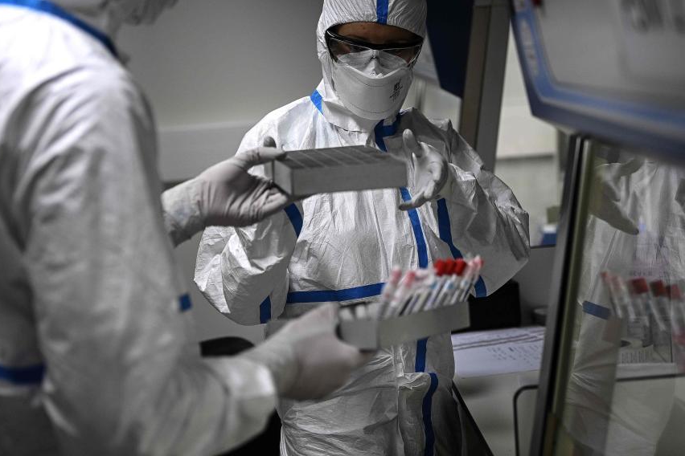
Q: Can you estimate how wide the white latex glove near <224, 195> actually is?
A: approx. 10.3 centimetres
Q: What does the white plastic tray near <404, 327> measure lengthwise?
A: approx. 17.9 centimetres
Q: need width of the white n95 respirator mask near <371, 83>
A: approx. 14.2 centimetres
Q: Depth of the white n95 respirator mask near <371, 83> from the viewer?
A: approx. 196.7 centimetres
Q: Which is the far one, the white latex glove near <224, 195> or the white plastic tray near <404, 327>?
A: the white latex glove
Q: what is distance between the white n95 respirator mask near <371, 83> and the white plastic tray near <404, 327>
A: approx. 60.3 centimetres
